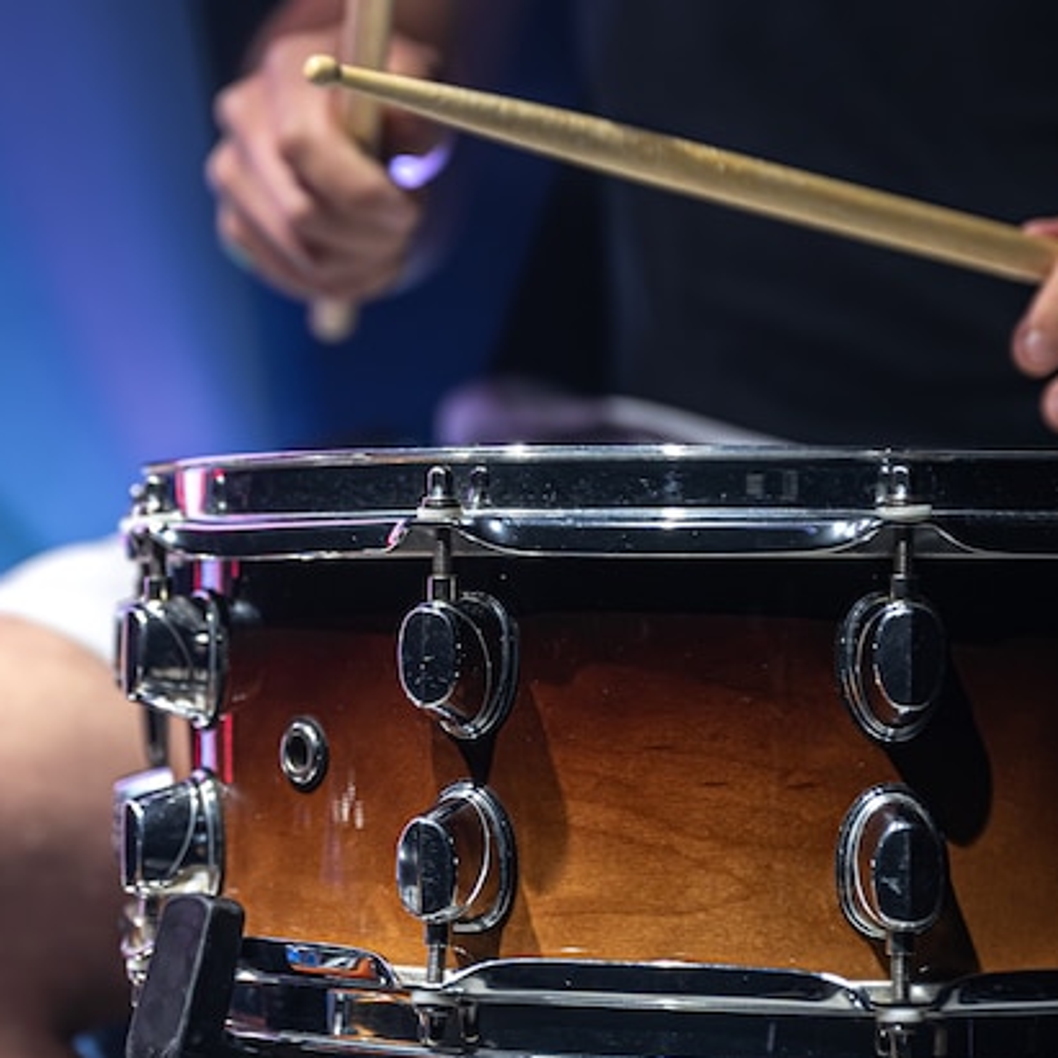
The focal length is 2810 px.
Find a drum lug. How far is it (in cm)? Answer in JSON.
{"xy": [456, 639], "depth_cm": 78.2}
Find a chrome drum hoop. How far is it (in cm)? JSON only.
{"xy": [776, 498], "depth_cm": 78.0}
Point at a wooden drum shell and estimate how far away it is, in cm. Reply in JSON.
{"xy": [765, 760], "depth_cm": 79.2}
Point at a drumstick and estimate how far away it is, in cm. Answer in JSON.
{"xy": [791, 196], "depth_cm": 94.8}
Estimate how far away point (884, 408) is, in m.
1.293
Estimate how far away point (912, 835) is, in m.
0.769
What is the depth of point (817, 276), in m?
1.316
